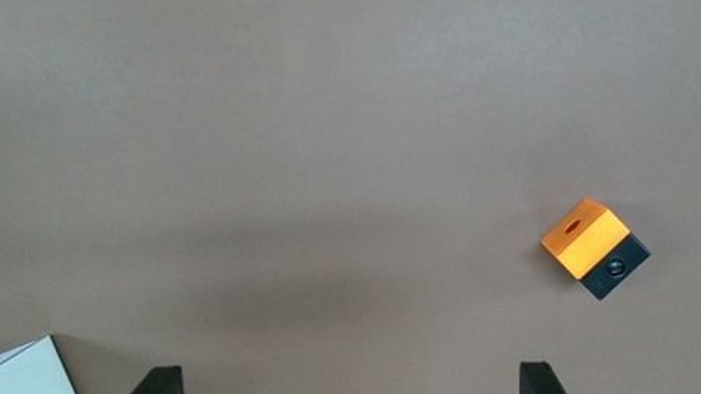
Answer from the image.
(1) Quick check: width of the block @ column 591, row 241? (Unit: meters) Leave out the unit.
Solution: 0.087
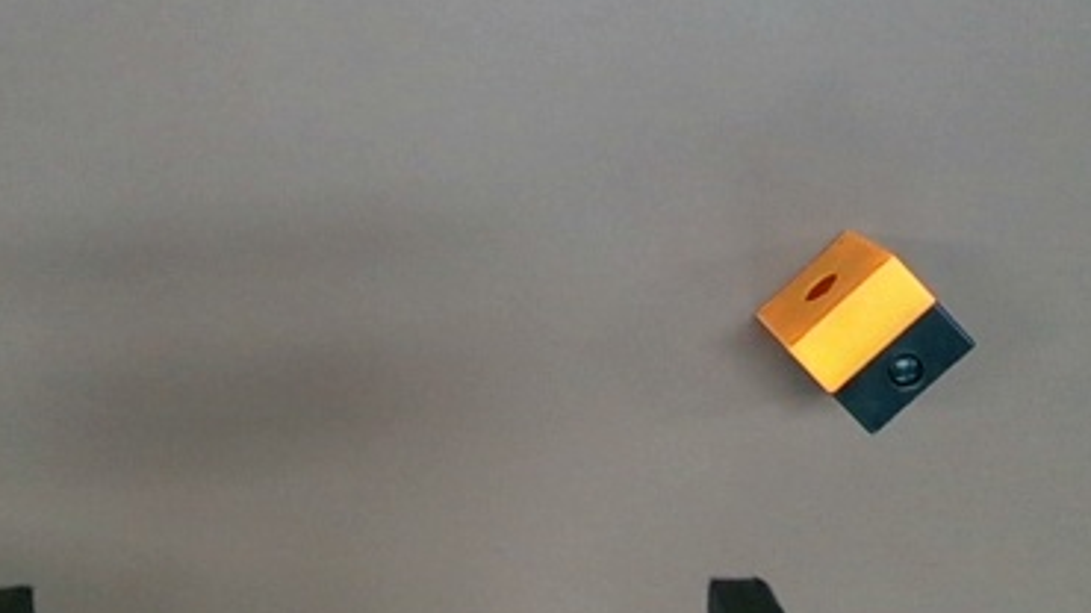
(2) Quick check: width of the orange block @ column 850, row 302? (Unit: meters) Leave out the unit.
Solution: 0.071
